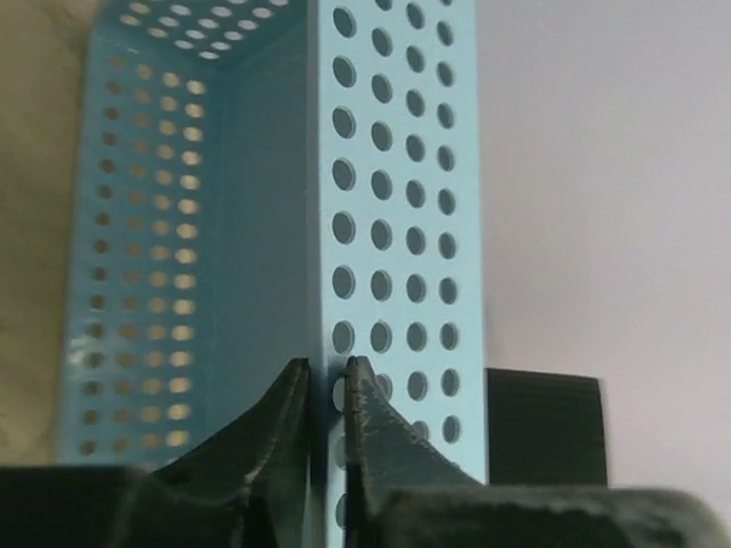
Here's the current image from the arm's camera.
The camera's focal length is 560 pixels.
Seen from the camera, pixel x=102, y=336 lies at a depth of 9.7 inches.
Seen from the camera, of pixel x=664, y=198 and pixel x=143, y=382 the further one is pixel x=664, y=198.
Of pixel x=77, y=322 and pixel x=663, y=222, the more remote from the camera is pixel x=663, y=222.
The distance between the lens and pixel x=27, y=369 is 10.1 inches.
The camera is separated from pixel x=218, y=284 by 10.7 inches.
